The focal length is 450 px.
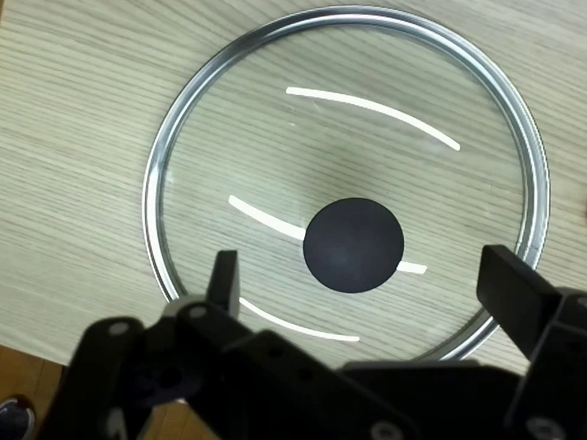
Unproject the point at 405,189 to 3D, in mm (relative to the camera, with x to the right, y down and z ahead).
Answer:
(79, -22, 325)

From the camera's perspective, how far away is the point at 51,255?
1.084 ft

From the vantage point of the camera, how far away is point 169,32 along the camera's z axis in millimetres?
292

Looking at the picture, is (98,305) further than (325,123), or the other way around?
(98,305)

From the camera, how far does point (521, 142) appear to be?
0.316 meters

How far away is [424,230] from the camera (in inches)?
13.11

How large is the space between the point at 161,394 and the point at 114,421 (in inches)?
1.44

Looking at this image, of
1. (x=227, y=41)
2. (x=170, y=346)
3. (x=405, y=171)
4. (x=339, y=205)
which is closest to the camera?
(x=170, y=346)

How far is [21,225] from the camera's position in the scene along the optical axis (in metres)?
0.324

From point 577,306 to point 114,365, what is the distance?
11.5 cm

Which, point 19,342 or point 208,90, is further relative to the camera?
point 19,342

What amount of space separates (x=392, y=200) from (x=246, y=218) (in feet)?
0.349

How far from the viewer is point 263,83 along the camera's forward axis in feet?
0.989

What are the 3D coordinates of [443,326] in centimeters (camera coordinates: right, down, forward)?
(11.6, 8.2, 35.4)

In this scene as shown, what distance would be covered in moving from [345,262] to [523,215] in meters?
0.161

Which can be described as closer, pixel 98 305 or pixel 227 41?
pixel 227 41

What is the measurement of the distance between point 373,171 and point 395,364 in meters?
0.230

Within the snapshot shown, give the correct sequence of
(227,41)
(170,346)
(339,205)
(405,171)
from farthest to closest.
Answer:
(405,171) → (227,41) → (339,205) → (170,346)

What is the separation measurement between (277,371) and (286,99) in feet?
0.800

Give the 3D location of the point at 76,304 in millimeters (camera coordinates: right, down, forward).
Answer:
(-168, 65, 340)

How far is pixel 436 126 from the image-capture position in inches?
12.33

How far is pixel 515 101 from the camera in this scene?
30.6 centimetres

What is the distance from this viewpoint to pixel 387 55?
299 mm
